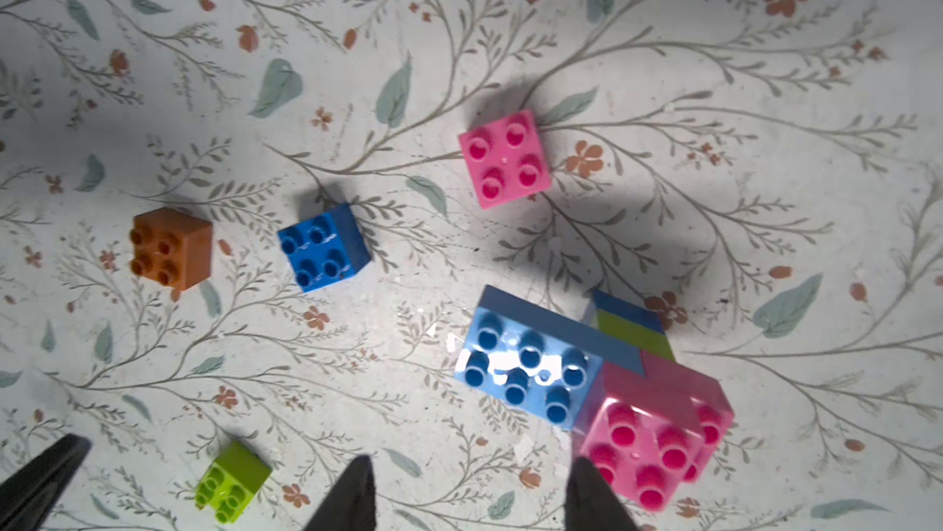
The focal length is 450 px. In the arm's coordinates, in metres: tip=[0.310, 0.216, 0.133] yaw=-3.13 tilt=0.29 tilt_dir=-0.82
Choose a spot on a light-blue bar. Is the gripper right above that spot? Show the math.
Light-blue bar: at (522, 368)
Where the gripper would land: (517, 327)
Error right in the image ≈ 0.003 m
Error up in the image ≈ -0.015 m
Image right, in the arm's axes = (cos(yaw), sin(yaw)) = (cos(-3.13), sin(-3.13)) = (-1.000, -0.012)
Image up, in the arm's axes = (-sin(yaw), cos(yaw)) = (0.012, -1.000)
Move = error right × image right + error up × image up = 0.003 × (-1.000, -0.012) + (-0.015) × (0.012, -1.000) = (-0.003, 0.015) m
Target = tip + move = (0.310, 0.216) + (-0.003, 0.015) = (0.307, 0.231) m
Length of the move = √((-0.003)² + 0.015²) = 0.015 m
Lined up (within 0.02 m)? 0.015 < 0.02, so yes
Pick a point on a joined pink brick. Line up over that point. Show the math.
Joined pink brick: at (650, 442)
Where the gripper would land: (517, 327)
Error right in the image ≈ 0.046 m
Error up in the image ≈ -0.024 m
Image right, in the arm's axes = (cos(yaw), sin(yaw)) = (cos(-3.13), sin(-3.13)) = (-1.000, -0.012)
Image up, in the arm's axes = (-sin(yaw), cos(yaw)) = (0.012, -1.000)
Move = error right × image right + error up × image up = 0.046 × (-1.000, -0.012) + (-0.024) × (0.012, -1.000) = (-0.046, 0.023) m
Target = tip + move = (0.310, 0.216) + (-0.046, 0.023) = (0.264, 0.239) m
Length of the move = √((-0.046)² + 0.023²) = 0.051 m
Lined up to begin with (within 0.02 m)? 0.051 ≥ 0.02, so no
